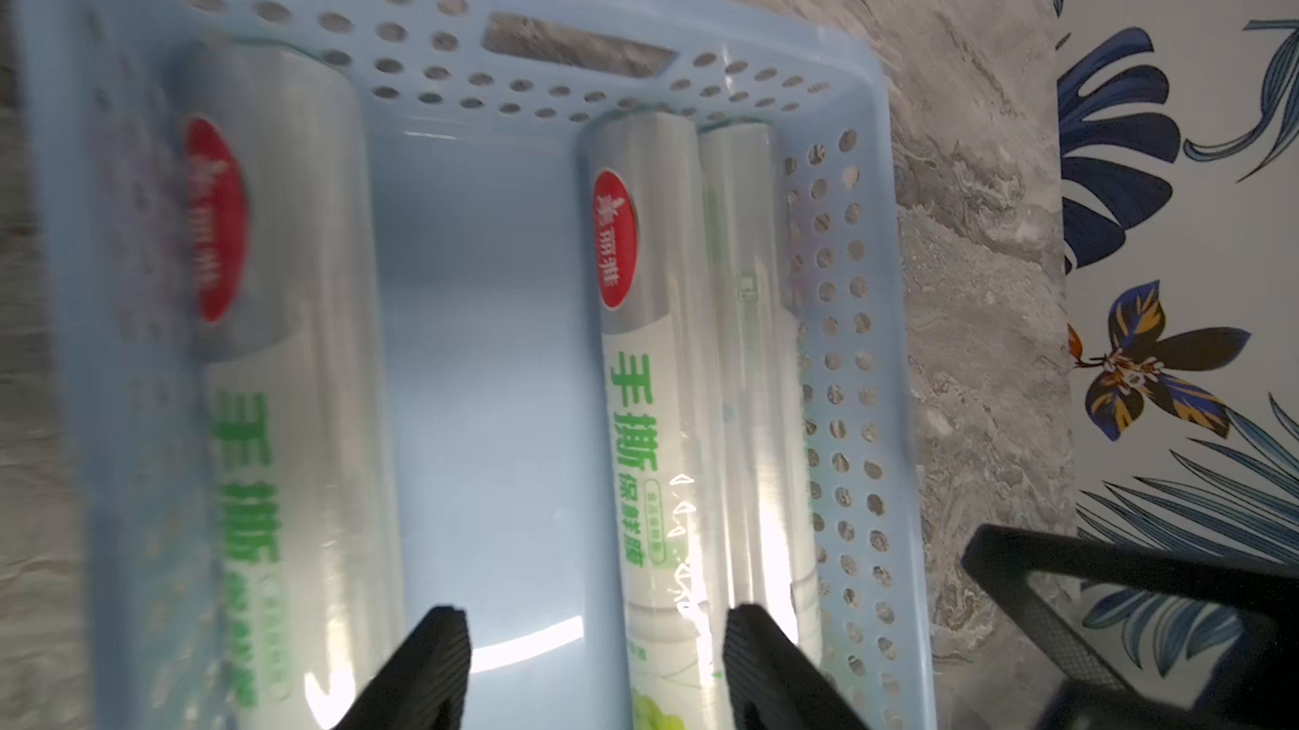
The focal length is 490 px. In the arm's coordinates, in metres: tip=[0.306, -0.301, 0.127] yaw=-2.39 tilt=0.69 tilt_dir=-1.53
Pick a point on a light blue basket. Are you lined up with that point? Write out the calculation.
Light blue basket: pixel (488, 292)
Going straight down, the gripper lands at: (466, 512)
Gap right in the picture ~ 0.007 m
Gap up in the picture ~ 0.081 m
Picture right, in the arm's axes = (cos(yaw), sin(yaw)) = (cos(-2.39), sin(-2.39)) = (-0.731, -0.683)
Picture up, in the arm's axes = (-sin(yaw), cos(yaw)) = (0.683, -0.731)
Move = gap right * picture right + gap up * picture up = 0.007 * (-0.731, -0.683) + 0.081 * (0.683, -0.731) = (0.050, -0.064) m
New position = tip + move = (0.306, -0.301) + (0.050, -0.064) = (0.356, -0.365) m
Distance to move = sqrt(0.050**2 + (-0.064)**2) = 0.081 m
Lined up (within 0.02 m)? 0.081 >= 0.02, so no
